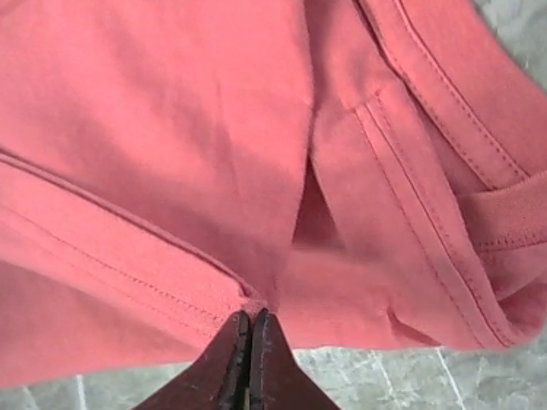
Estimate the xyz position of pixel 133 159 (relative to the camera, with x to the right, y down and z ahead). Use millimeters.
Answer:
(-49, -16, 204)

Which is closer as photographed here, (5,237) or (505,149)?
(505,149)

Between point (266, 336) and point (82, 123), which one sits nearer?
point (266, 336)

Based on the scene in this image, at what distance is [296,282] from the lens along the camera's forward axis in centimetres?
19.2

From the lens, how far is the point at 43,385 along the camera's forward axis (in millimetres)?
282

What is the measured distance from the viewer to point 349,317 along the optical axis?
0.625ft

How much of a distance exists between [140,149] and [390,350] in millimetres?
115

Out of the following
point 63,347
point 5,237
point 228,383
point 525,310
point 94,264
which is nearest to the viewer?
point 228,383

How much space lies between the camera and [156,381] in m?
0.25

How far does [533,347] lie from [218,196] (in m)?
0.12

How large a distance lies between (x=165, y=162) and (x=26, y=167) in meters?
0.06

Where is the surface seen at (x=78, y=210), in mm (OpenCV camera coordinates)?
(-72, 2, 212)

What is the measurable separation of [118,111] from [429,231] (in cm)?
11.4

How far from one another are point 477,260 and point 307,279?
0.06 m

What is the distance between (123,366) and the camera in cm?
24.3

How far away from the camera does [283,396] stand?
0.09 meters

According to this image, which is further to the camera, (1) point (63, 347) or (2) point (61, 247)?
(1) point (63, 347)

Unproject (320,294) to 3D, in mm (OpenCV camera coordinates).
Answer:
(16, 30, 191)

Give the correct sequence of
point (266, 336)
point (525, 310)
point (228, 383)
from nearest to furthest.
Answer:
point (228, 383) → point (266, 336) → point (525, 310)

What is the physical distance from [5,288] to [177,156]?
12.9 centimetres

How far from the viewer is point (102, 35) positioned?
206mm

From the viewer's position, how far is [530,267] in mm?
169

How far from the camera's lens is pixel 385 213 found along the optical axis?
175mm
